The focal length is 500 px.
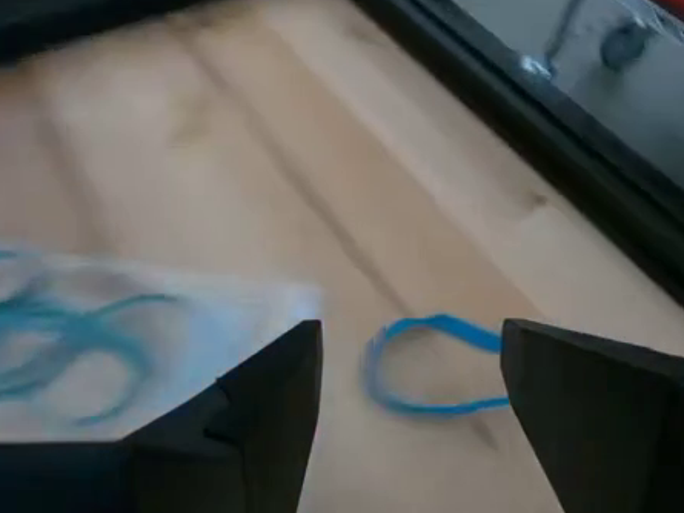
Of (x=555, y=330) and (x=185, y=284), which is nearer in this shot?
(x=555, y=330)

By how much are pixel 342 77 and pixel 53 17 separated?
5.83 inches

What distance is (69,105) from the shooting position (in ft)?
0.781

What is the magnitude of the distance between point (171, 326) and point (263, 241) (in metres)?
0.048

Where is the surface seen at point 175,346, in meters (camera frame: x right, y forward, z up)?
(-0.058, 0.177, -0.032)

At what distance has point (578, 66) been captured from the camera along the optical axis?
1.401 meters

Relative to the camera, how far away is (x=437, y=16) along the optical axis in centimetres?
25.8

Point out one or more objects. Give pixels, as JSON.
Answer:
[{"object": "clear plastic bag", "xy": [69, 343]}]

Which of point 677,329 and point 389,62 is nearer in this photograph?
point 677,329

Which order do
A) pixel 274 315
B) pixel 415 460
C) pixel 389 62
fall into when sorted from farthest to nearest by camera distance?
1. pixel 389 62
2. pixel 274 315
3. pixel 415 460

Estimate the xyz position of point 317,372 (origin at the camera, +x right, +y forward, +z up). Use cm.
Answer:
(-0.4, 9.2, -2.1)

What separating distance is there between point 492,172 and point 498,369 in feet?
0.309

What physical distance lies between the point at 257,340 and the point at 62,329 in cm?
6.7

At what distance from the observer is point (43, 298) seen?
0.594 feet

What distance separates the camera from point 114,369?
0.170 meters

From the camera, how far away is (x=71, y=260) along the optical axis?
193 mm

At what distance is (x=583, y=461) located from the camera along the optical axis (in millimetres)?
73

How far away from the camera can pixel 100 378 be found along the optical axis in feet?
0.552
